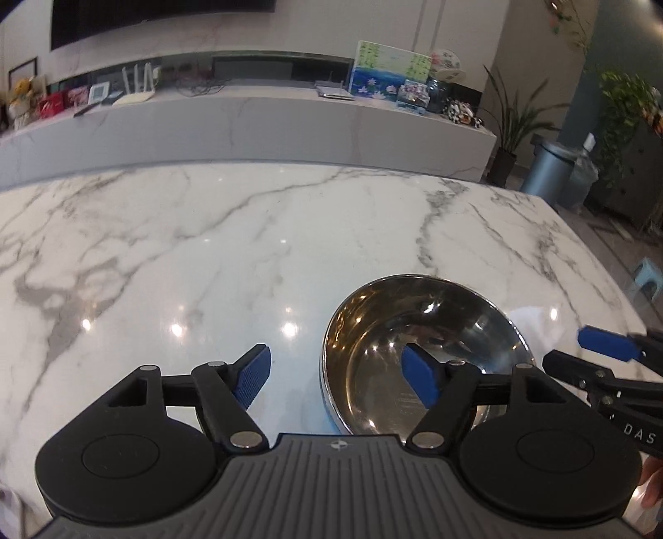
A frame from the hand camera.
| the white marble table at pixel (206, 248) depth (from camera) | 28 centimeters |
| the steel bowl at pixel (456, 327) camera depth | 18 centimeters |
| closest between the spot at (432, 178) and the spot at (169, 148) | the spot at (432, 178) |
| farther item, the spot at (219, 49) vs the spot at (225, 387) | the spot at (219, 49) |
| the spot at (228, 82) observed depth | 126 centimeters |
| further back: the spot at (195, 34) or the spot at (264, 212) | the spot at (195, 34) |
| direct distance the white marble table at pixel (206, 248)–the spot at (195, 34) | 143 centimeters |
